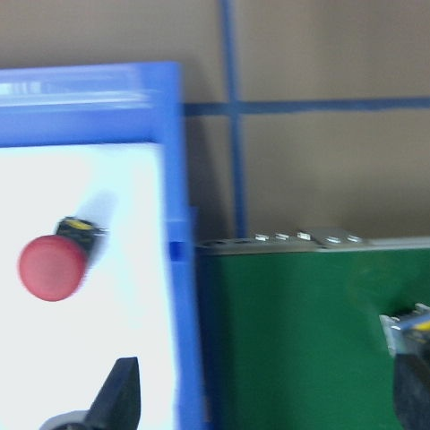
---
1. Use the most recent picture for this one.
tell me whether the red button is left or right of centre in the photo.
left
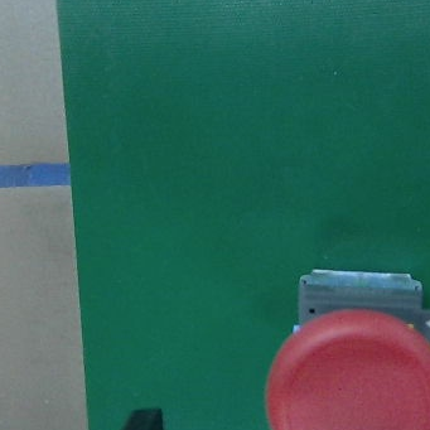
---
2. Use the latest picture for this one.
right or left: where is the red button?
right
